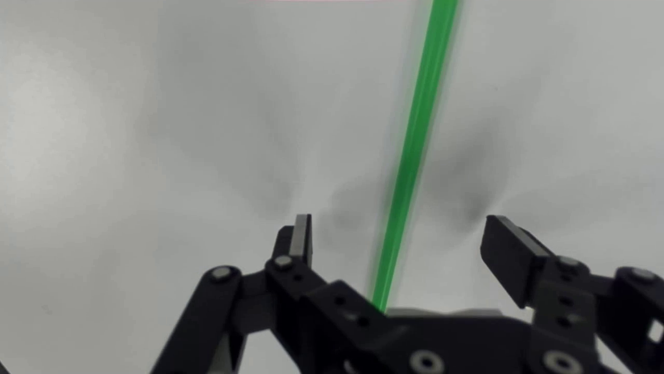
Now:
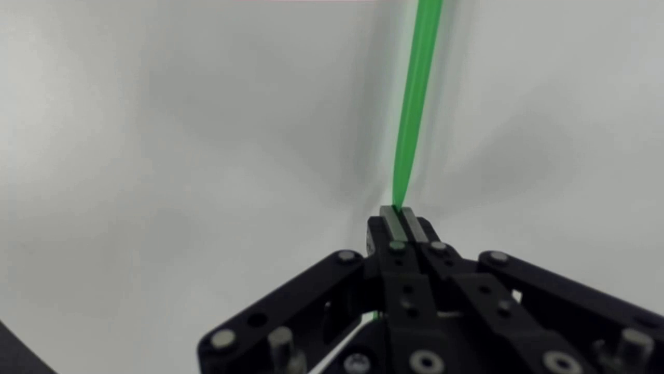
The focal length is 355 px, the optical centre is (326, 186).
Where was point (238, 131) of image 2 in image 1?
[256, 215]
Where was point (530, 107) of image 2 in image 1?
[531, 205]
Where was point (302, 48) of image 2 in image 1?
[319, 148]
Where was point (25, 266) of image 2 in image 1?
[41, 325]
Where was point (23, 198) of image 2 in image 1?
[46, 264]
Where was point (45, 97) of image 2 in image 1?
[79, 179]
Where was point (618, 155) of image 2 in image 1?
[615, 248]
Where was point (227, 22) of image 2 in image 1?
[253, 124]
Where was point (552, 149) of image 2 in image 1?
[553, 241]
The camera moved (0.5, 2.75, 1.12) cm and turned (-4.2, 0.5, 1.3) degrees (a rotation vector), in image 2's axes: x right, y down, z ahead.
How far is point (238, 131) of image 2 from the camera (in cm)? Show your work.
Match in image 1: (256, 215)
Lens distortion: small
Without the rotation = (256, 215) rotated by (4.2, -0.5, -1.3) degrees = (253, 191)
Shift in y = 191 − 131 = 60 px
Pixels from centre = 191 − 186 = 5 px
Depth = (focal length × move down − pixels from centre × move ahead) / shift = (355 × 2.75 − 5 × 1.12) / 60 = (976.25 − 5.6) / 60 = 970.65 / 60 = 16.2 cm
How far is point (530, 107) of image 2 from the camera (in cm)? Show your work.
Match in image 1: (531, 205)
Lens distortion: small
Without the rotation = (531, 205) rotated by (4.2, -0.5, -1.3) degrees = (527, 174)
Shift in y = 174 − 107 = 67 px
Pixels from centre = 174 − 186 = -12 px
Depth = (focal length × move down − pixels from centre × move ahead) / shift = (355 × 2.75 − (-12) × 1.12) / 67 = (976.25 − (-13.44)) / 67 = 989.69 / 67 = 14.8 cm
